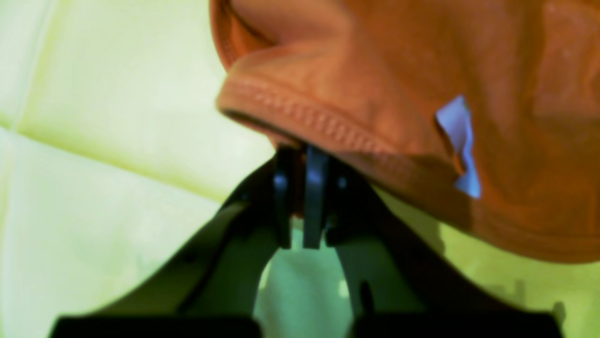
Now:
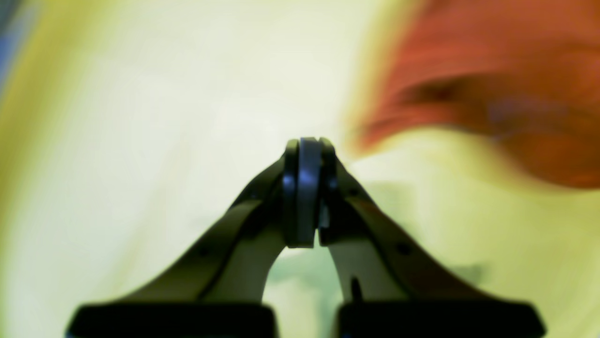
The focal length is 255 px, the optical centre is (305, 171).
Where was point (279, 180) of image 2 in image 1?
on the gripper
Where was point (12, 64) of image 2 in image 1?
out of view
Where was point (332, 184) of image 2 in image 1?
on the gripper
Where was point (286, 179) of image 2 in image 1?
on the gripper
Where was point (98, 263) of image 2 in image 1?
out of view
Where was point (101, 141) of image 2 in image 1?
out of view
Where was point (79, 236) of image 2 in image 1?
out of view
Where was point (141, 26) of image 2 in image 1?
out of view
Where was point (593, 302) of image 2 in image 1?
out of view
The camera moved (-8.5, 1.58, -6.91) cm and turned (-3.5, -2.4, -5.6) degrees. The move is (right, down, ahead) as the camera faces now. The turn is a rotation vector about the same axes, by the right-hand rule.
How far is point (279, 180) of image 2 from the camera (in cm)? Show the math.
In image 1: it moves with the camera, so can't triangulate
Depth ≈ 9.9 cm
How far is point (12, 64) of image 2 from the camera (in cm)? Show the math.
In image 1: out of view, so can't triangulate
Depth ≈ 27.0 cm
